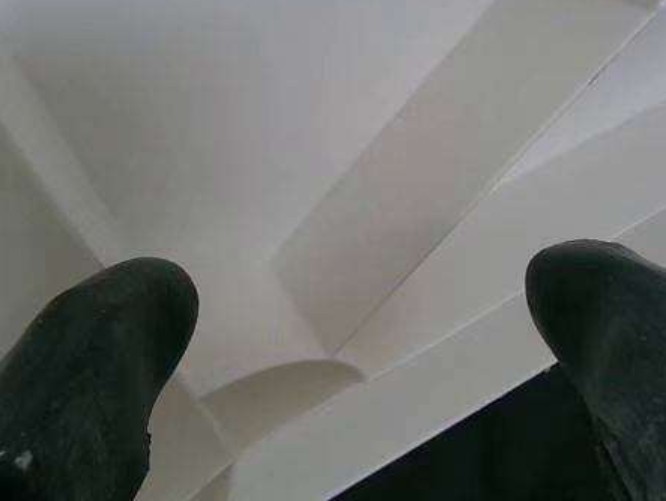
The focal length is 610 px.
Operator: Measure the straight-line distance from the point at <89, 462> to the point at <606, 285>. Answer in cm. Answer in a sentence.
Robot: The point at <89, 462> and the point at <606, 285> are 6.7 cm apart.
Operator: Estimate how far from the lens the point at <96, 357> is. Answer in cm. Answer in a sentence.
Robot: From the lens, the point at <96, 357> is about 6.8 cm away.
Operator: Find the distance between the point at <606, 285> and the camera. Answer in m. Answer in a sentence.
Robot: The distance from the camera to the point at <606, 285> is 0.082 m.
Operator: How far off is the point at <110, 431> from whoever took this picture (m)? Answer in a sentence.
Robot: The range from the camera to the point at <110, 431> is 0.070 m.
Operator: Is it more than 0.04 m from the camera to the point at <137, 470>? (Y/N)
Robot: Y
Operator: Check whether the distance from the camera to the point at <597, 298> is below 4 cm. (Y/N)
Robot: N
